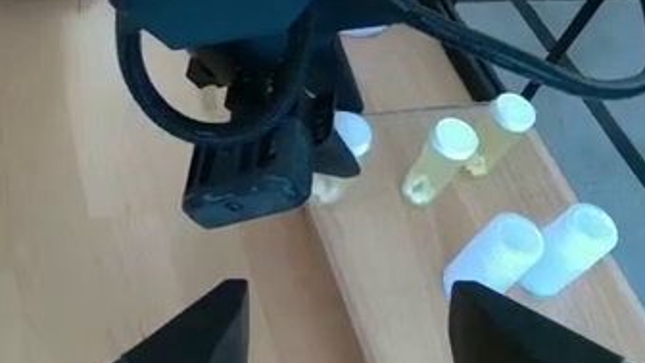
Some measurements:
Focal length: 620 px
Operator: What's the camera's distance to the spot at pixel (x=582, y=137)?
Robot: 191.0 centimeters
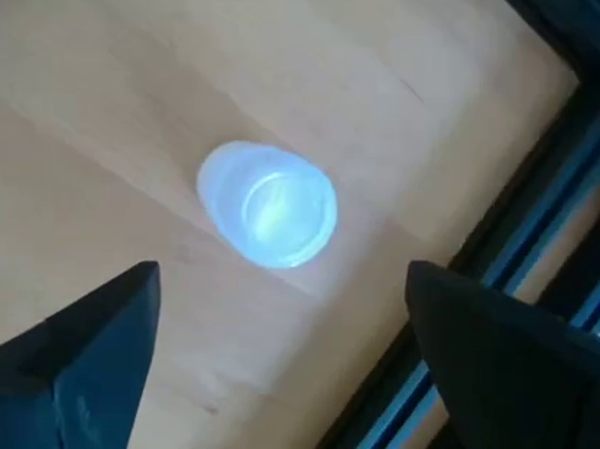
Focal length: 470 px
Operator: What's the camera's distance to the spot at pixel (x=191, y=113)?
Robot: 17.3 centimeters
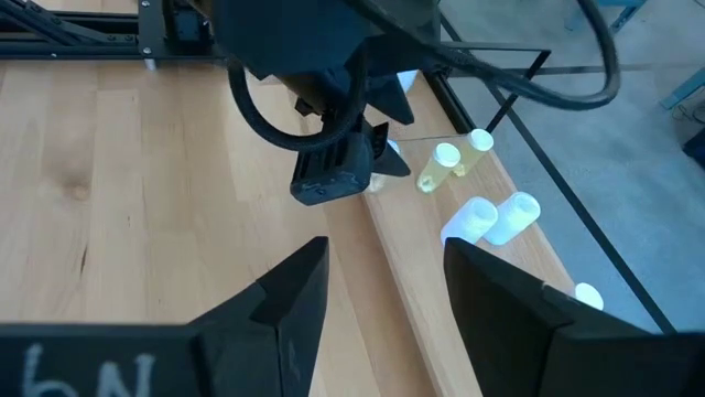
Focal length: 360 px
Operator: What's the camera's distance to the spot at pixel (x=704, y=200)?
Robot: 197.7 centimeters
